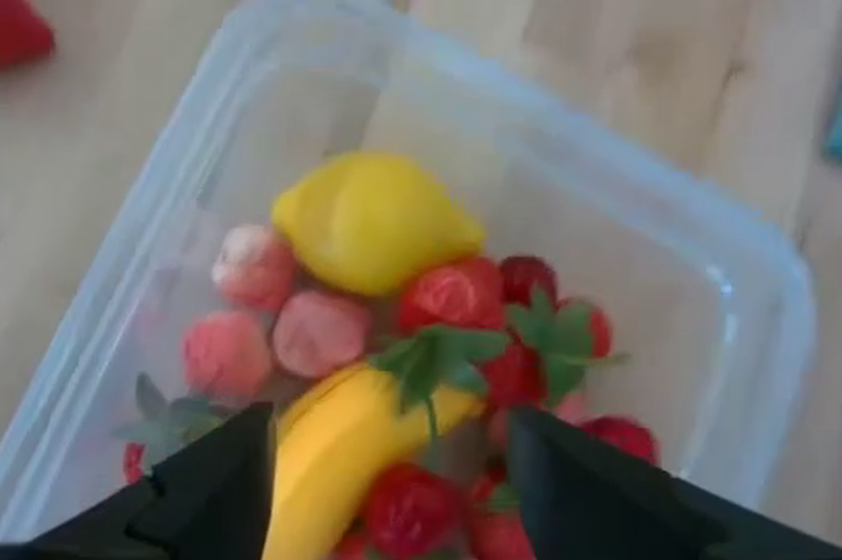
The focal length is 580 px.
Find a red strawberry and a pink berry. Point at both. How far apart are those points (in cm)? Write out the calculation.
Red strawberry: pixel (412, 507), depth ≈ 15.9 cm
Pink berry: pixel (225, 354), depth ≈ 16.7 cm
Offset across the image ≈ 6.8 cm
Depth offset = 16.7 - 15.9 = 0.8 cm
Straight-line distance = √(offset across the image² + depth offset²) = √(6.8² + 0.8²) = 6.8 cm
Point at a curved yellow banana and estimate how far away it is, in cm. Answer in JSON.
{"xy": [348, 436], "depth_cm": 16.1}
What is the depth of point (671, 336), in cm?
22.3
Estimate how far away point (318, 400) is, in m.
0.167
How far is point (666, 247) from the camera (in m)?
0.226
